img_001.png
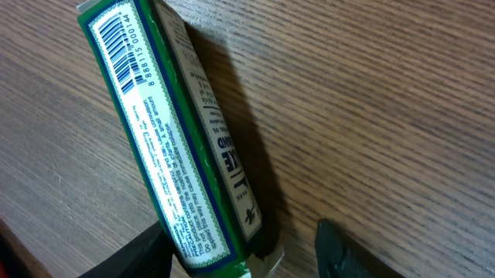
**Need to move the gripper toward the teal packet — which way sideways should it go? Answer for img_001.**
left

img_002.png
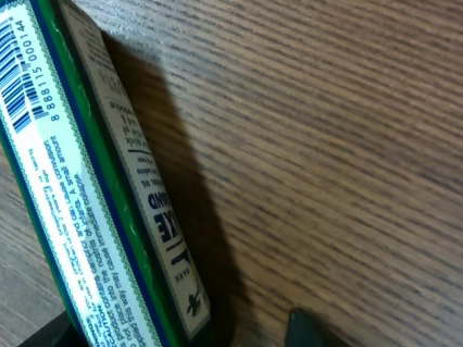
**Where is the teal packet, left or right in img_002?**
left

